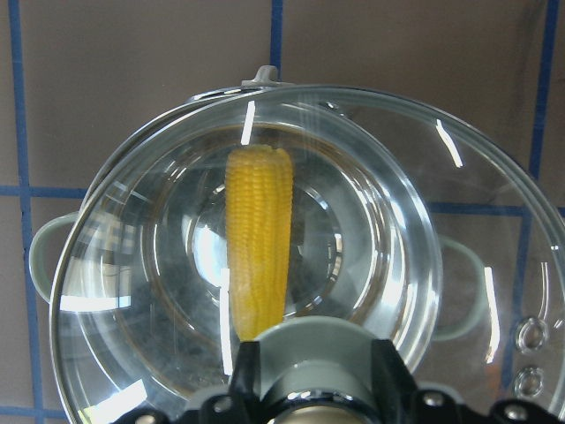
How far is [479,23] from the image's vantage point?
1.186ft

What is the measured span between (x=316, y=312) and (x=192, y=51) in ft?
0.840

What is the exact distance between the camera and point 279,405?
12.9 centimetres

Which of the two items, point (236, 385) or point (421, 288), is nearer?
point (236, 385)

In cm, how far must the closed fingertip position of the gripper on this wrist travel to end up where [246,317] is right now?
13.1

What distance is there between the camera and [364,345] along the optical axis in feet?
0.486

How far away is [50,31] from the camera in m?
0.375

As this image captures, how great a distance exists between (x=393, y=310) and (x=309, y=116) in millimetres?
158

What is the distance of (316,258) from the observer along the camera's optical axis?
0.295m

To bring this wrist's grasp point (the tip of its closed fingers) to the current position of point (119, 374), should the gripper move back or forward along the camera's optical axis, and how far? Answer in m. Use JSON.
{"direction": "forward", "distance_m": 0.053}

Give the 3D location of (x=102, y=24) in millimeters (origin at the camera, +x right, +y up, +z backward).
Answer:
(-170, 169, -372)

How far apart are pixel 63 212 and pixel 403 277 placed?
1.075 feet

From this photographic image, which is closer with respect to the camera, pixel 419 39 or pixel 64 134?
pixel 419 39

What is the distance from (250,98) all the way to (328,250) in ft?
0.482

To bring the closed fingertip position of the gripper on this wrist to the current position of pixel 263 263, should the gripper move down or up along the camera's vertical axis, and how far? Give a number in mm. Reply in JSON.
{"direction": "up", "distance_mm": 23}

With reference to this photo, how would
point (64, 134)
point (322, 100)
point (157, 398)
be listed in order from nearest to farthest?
point (322, 100) < point (157, 398) < point (64, 134)

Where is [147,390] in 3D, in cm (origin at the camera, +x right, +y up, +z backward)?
(-7.7, -10.0, -22.4)

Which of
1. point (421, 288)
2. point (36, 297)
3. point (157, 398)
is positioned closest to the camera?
point (157, 398)

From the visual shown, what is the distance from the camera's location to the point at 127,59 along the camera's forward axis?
0.377 m

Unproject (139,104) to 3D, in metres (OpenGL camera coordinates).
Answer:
(-0.140, 0.098, -0.383)

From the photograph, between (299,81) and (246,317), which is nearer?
(246,317)

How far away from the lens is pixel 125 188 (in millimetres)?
198

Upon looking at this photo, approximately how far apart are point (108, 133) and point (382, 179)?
27.2 centimetres

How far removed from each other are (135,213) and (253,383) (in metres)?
0.139

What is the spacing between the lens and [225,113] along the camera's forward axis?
186 mm

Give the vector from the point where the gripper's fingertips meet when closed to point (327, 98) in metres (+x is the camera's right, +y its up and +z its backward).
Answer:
(0.007, 0.110, -0.026)

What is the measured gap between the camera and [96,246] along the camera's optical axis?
20.2cm
